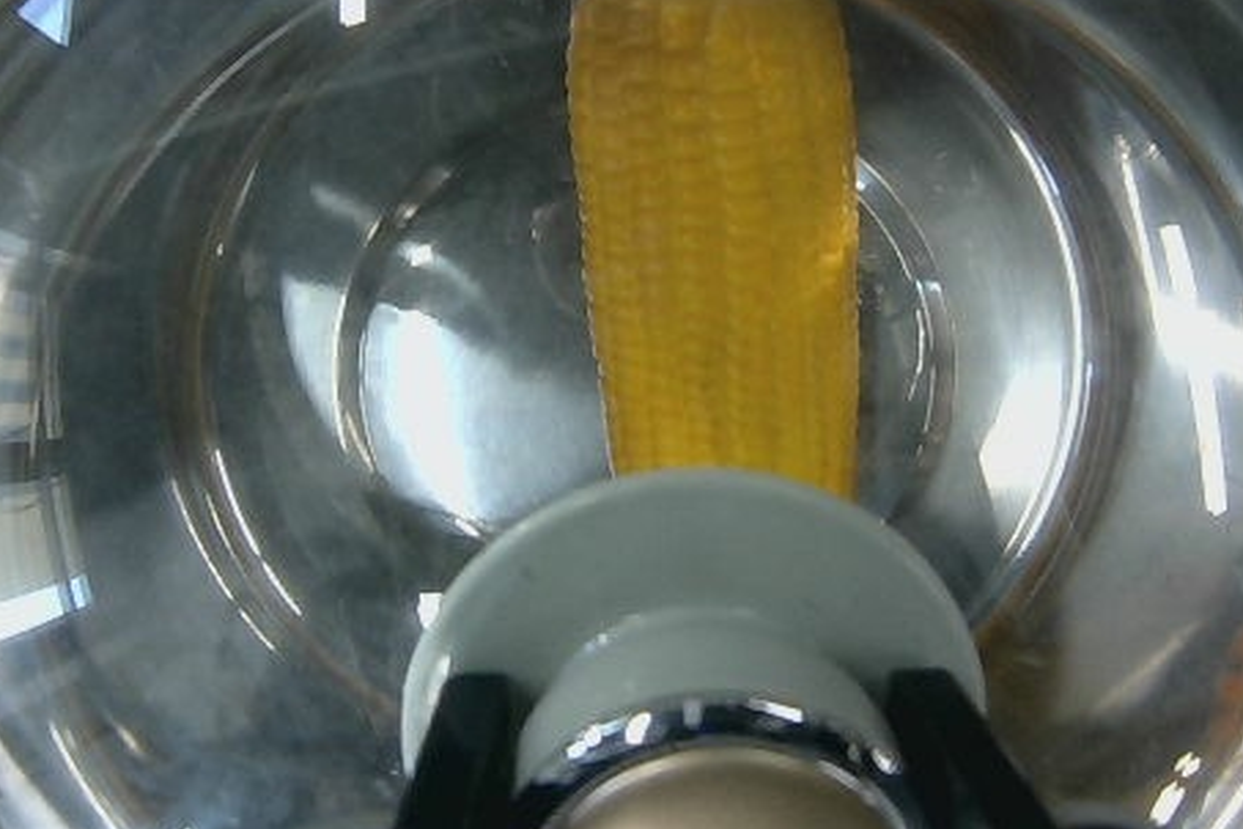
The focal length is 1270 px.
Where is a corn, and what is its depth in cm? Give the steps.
Position in the image: (714, 130)
Endpoints: (583, 228), (855, 221)
Size in pixels = sqrt((855 - 583)^2 + (228 - 221)^2) = 272 px
Real size: about 4.8 cm
Depth = focal length * real size / size in pixels = 1270 * 4.8 / 272 = 22.4 cm
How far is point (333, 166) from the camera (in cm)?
25.6
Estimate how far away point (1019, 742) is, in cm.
24.5
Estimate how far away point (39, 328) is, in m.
0.189
